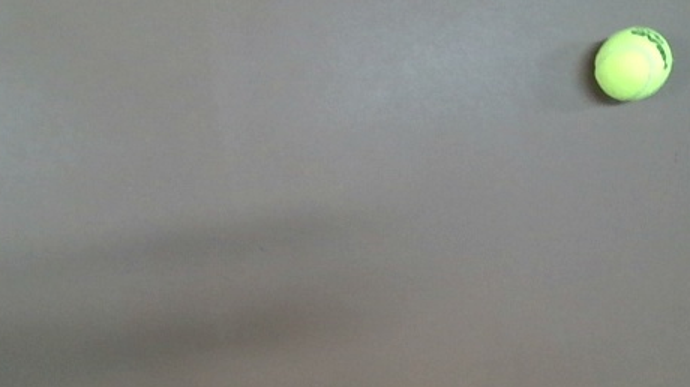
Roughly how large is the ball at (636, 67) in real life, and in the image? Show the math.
True span ≈ 6.5 cm
Opposite edges: (608, 39), (658, 89)
Span in the image = √((658 − 608)² + (89 − 39)²) = 71 px
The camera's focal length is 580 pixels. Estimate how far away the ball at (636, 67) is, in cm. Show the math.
Depth = focal length × true span / span in the image = 580 × 6.5 / 71 = 53.1 cm
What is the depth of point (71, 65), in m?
0.589
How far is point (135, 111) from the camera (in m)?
0.598
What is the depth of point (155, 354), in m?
0.655
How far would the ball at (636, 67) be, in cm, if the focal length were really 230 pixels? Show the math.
Depth = focal length × true span / span in the image = 230 × 6.5 / 71 = 21.1 cm
